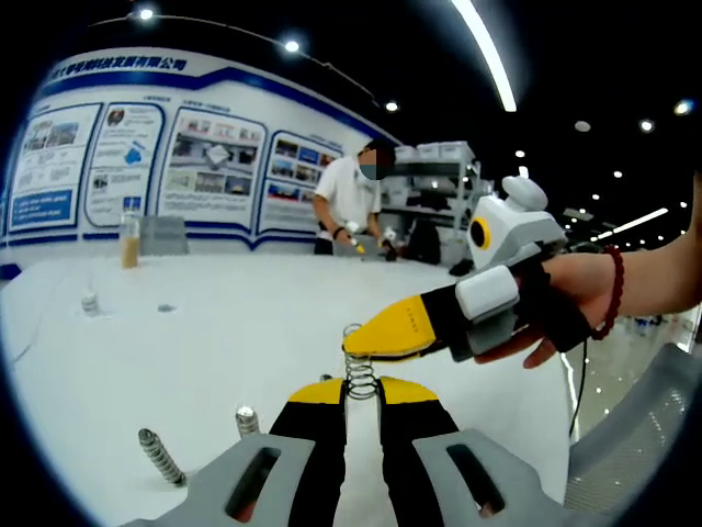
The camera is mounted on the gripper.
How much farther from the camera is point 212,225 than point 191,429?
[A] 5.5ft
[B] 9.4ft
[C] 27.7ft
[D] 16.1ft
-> A
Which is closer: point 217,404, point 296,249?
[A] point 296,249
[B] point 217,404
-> B
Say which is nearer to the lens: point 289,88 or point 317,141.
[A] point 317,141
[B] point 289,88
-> B
